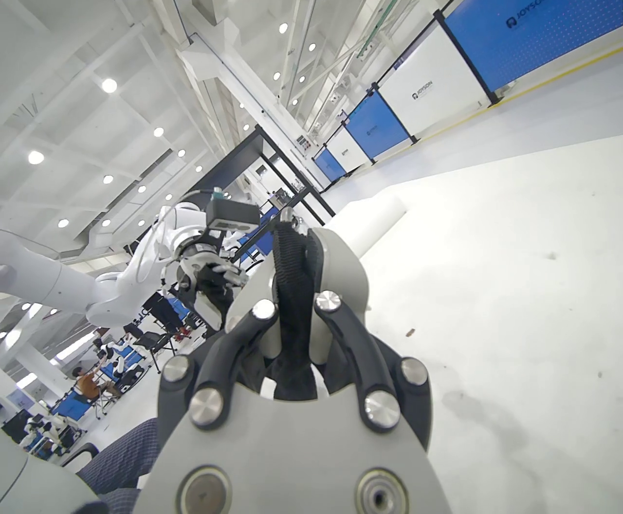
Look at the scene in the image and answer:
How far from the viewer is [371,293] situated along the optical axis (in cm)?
33.0

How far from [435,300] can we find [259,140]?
0.99m

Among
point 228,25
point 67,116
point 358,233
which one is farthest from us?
point 228,25

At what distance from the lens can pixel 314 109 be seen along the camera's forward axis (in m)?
5.64

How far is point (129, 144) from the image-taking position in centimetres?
448.7

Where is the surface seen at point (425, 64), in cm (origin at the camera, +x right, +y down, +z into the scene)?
(118.9, -182.6, 218.4)

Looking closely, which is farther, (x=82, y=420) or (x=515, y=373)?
(x=82, y=420)

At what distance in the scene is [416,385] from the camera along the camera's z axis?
0.216ft

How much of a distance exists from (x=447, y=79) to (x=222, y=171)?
248.8 cm

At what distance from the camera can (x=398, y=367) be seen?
0.07 m

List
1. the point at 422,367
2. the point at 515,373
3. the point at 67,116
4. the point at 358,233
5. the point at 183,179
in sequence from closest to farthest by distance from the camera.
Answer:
the point at 422,367, the point at 515,373, the point at 358,233, the point at 67,116, the point at 183,179

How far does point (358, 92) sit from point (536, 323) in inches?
247.86

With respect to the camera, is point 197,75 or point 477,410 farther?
point 197,75

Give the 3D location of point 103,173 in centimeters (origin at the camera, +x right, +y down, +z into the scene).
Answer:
(-413.4, -151.9, 452.5)

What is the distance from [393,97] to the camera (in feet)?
8.41

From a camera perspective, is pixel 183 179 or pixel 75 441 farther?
pixel 183 179

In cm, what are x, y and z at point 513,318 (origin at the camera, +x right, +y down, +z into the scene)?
(15.8, 5.4, 16.7)

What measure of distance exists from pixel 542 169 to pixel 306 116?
20.588ft

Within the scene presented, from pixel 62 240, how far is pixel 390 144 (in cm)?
689.9

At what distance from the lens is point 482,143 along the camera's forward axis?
1796 millimetres

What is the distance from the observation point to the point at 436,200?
0.40m

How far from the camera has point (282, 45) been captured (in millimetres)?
4714

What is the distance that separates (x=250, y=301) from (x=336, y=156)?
173.34 inches
